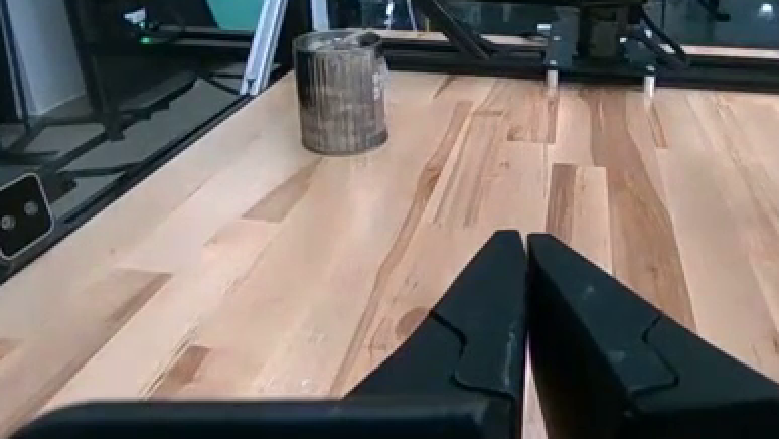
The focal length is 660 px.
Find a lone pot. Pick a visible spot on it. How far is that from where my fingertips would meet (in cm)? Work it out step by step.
Where the fingertips would meet: at (536, 259), depth ≈ 10.9 cm
Lone pot: at (341, 89), depth ≈ 54.2 cm
Ahead = object depth - fingertip depth = 54.2 - 10.9 = 43.3 cm
Right of the fingertips ≈ -11.9 cm
Down from the fingertips ≈ -6.6 cm
Straight-line distance = √(ahead² + right² + down²) = √(43.3² + (-11.9)² + (-6.6)²) = 45.4 cm
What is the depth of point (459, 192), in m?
0.501
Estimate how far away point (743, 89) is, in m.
0.730
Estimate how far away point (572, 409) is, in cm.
7.6
